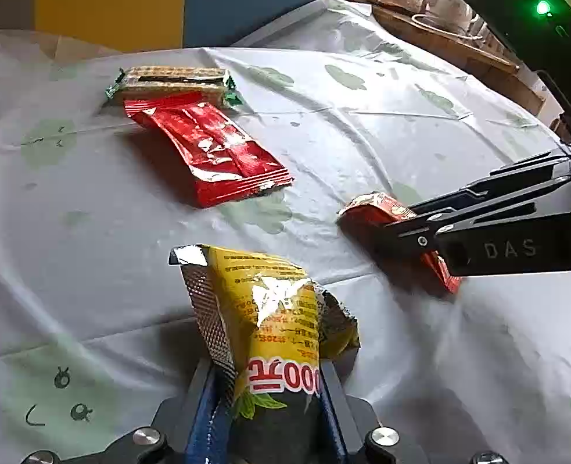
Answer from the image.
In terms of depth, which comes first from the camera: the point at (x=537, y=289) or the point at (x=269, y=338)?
The point at (x=269, y=338)
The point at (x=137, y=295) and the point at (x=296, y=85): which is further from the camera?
The point at (x=296, y=85)
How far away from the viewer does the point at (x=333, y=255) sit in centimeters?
Roughly 18.1 cm
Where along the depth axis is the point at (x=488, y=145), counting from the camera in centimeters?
Roughly 35.7 cm
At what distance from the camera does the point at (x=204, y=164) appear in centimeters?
Roughly 19.7 cm
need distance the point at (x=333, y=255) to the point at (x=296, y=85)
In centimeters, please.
Roughly 22.5 cm
